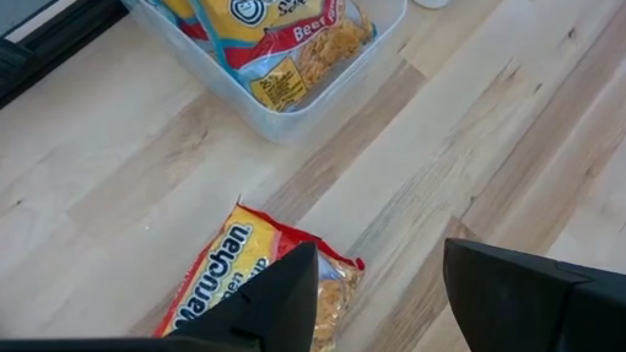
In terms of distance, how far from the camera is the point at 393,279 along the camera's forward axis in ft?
1.006

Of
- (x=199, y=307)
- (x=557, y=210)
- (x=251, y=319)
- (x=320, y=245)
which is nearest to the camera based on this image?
(x=251, y=319)

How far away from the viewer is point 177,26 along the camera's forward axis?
0.278m

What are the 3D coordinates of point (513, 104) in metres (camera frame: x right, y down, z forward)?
(0.187, -0.066, 0.359)

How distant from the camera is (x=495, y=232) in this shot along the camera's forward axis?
32.3cm

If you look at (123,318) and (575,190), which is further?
(575,190)

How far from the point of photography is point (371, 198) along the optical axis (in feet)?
1.062

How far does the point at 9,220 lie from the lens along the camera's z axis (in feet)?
0.983

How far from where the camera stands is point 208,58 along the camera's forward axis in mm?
268

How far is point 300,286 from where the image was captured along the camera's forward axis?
3.12 inches

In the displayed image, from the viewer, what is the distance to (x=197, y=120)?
0.331 metres

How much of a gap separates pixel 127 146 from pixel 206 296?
137 mm

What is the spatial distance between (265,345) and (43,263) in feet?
0.980

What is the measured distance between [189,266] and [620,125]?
0.411 metres

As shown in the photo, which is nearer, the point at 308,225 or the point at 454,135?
the point at 308,225

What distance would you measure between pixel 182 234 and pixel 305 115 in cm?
13.2

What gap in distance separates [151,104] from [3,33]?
0.394 feet

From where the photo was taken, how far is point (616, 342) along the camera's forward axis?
45 mm

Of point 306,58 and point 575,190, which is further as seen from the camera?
point 575,190

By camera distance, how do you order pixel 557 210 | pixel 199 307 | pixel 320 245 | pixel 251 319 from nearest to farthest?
pixel 251 319 → pixel 199 307 → pixel 320 245 → pixel 557 210

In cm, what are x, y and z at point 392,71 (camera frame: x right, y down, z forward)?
(7.2, -9.4, 35.8)

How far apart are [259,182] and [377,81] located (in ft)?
0.452

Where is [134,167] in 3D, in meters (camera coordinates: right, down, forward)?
(-0.137, -0.006, 0.317)
